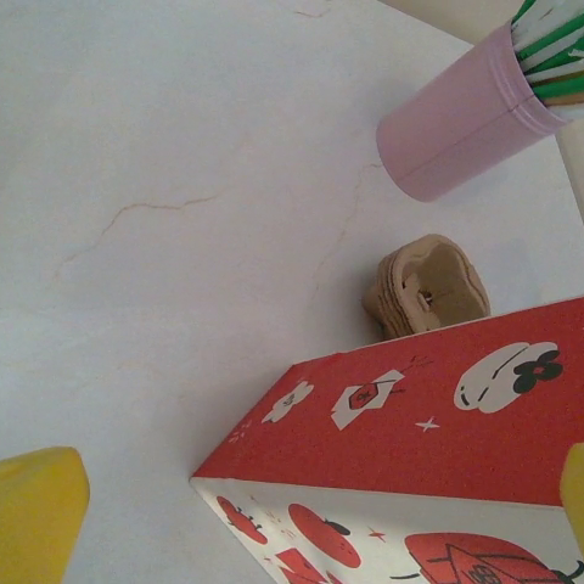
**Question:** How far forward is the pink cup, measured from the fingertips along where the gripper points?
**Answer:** 36.2 cm.

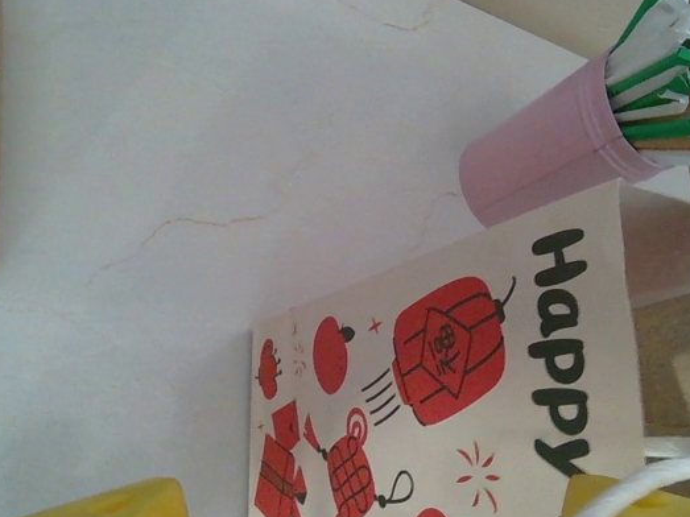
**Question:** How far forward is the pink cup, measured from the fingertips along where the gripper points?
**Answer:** 34.2 cm.

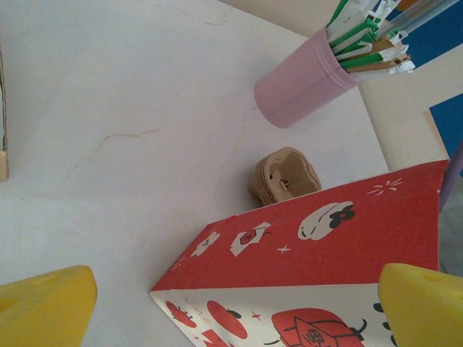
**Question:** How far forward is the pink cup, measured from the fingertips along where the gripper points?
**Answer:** 37.7 cm.

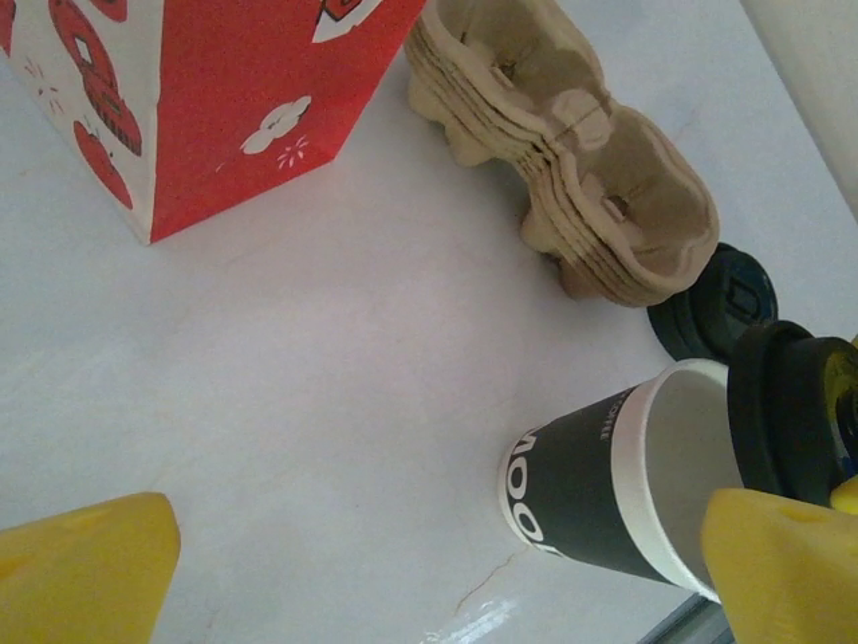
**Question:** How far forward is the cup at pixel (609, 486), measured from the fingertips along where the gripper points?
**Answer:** 7.6 cm.

